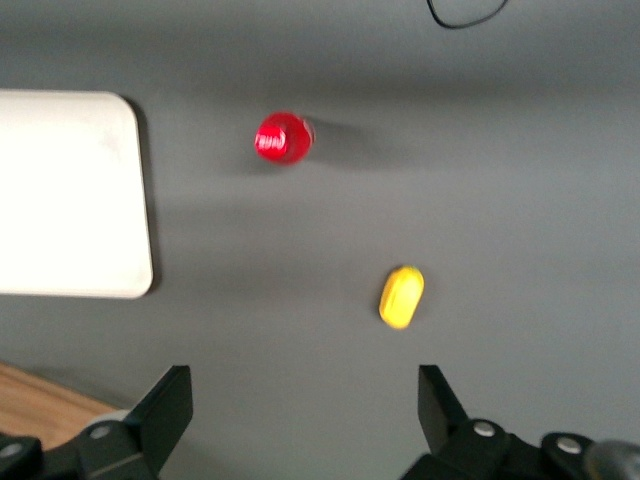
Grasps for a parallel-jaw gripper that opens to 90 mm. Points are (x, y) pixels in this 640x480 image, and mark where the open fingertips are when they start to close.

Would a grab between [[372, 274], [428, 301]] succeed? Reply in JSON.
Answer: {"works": true}

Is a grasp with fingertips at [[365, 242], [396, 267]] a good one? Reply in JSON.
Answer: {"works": false, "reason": "finger_hits_object"}

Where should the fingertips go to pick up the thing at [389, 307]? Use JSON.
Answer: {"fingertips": [[373, 290], [422, 296]]}

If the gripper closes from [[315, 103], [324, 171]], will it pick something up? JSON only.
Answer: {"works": false, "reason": "misses"}

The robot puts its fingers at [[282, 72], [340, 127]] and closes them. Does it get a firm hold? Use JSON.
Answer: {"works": false, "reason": "misses"}

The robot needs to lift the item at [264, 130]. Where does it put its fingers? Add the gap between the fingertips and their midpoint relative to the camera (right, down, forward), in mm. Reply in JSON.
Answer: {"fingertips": [[281, 106], [288, 174]], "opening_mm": 62, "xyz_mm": [-37, -94, 363]}

